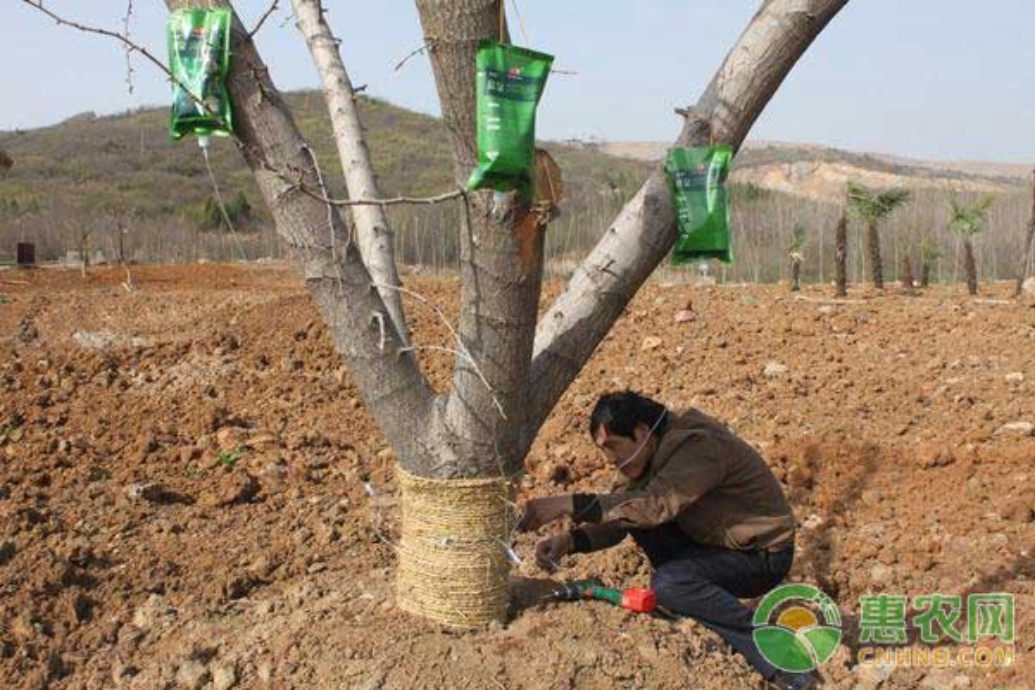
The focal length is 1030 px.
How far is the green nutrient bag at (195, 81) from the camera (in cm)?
230.9
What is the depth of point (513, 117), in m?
2.010
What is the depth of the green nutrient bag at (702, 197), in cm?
245.1
